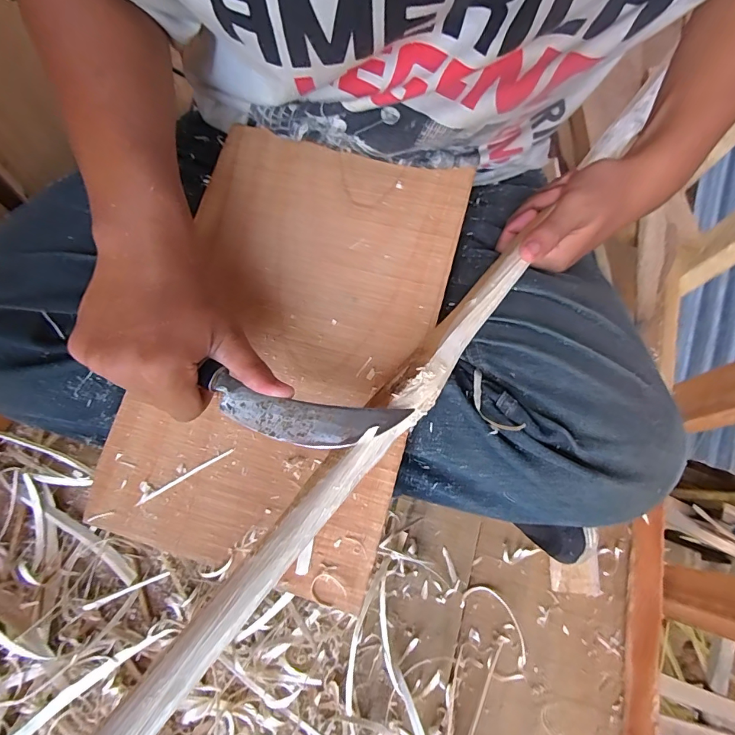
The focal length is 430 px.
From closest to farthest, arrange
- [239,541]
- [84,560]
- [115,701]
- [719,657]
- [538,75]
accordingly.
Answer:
[538,75] → [239,541] → [115,701] → [84,560] → [719,657]

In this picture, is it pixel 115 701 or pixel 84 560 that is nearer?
pixel 115 701

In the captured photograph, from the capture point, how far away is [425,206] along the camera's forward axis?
1.076ft

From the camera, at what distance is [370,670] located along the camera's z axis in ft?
1.311

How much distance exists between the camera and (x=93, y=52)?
0.820 feet

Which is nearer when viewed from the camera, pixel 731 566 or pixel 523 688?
pixel 523 688

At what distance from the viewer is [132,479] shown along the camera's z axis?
0.966ft

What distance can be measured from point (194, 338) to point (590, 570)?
1.364 ft

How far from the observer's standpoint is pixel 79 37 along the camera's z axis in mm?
247

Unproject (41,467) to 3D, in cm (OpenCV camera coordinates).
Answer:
(-32.3, 9.9, 42.2)

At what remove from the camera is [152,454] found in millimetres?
296

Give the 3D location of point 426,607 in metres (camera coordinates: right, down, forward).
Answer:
(0.058, 0.238, 0.423)

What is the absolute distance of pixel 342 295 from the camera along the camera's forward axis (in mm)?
315

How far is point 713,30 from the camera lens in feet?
0.936

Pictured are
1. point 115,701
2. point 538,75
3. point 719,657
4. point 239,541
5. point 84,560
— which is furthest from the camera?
point 719,657

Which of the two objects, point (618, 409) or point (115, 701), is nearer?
point (618, 409)

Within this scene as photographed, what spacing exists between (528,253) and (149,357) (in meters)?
0.246

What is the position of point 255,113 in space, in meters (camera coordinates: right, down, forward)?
(-0.085, -0.193, 0.324)

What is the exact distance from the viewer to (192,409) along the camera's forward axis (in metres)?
0.250

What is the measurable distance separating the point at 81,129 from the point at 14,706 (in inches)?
18.29

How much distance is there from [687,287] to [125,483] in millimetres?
686

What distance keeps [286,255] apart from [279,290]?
0.029 m

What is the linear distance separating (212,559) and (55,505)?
0.853 feet
